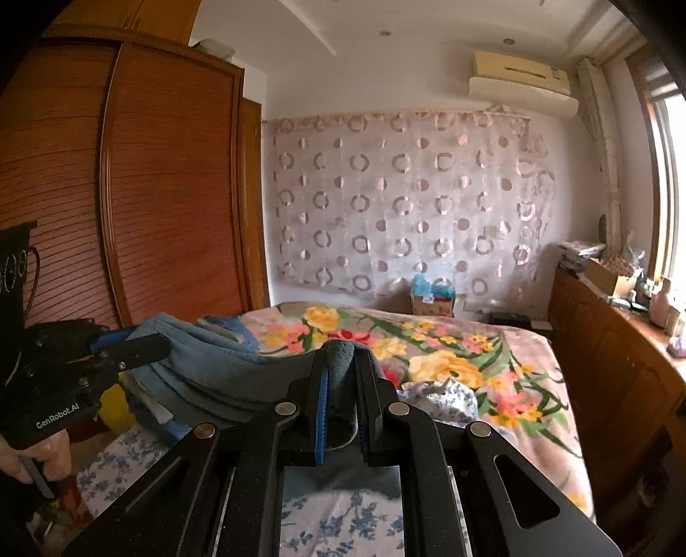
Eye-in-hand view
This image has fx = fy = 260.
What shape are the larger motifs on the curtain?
Rings
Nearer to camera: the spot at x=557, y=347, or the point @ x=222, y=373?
The point @ x=222, y=373.
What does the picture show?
A black gripper holds a grey-blue garment over a bed with floral bedding, in a bedroom with a wooden wardrobe and a patterned curtain.
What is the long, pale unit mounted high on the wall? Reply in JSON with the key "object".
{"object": "air conditioner"}
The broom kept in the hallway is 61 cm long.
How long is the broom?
61 cm
